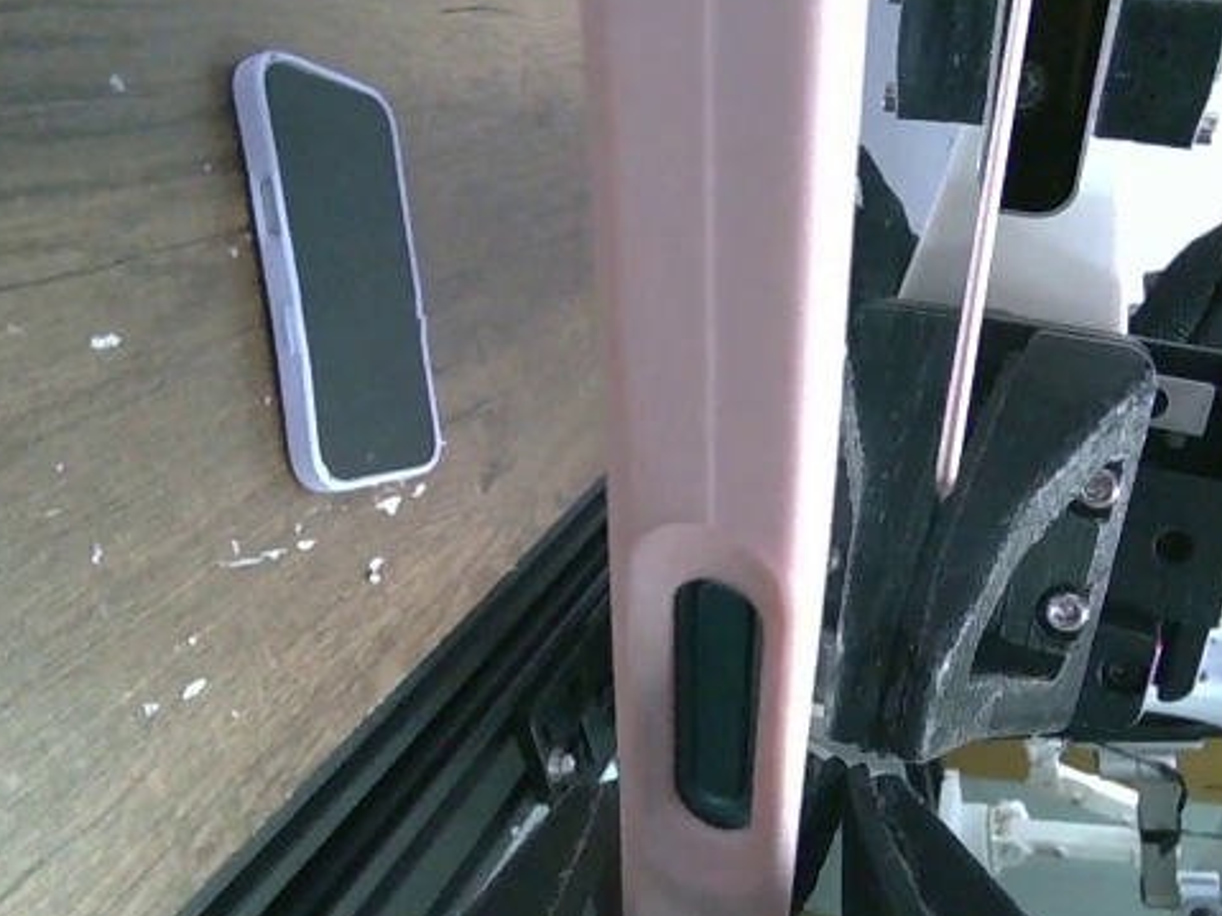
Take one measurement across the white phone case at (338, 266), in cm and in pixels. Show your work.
Physical span ≈ 15.2 cm
Opposite edges: (308, 63), (371, 485)
Span in the image = sqrt((371 - 308)^2 + (485 - 63)^2) = 427 px
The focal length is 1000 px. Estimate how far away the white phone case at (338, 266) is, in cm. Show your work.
Depth = focal length * physical span / span in the image = 1000 * 15.2 / 427 = 35.6 cm
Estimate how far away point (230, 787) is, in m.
0.309
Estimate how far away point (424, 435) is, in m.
0.400
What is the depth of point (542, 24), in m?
0.552
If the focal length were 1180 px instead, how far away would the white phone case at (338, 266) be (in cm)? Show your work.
Depth = focal length * physical span / span in the image = 1180 * 15.2 / 427 = 42.0 cm
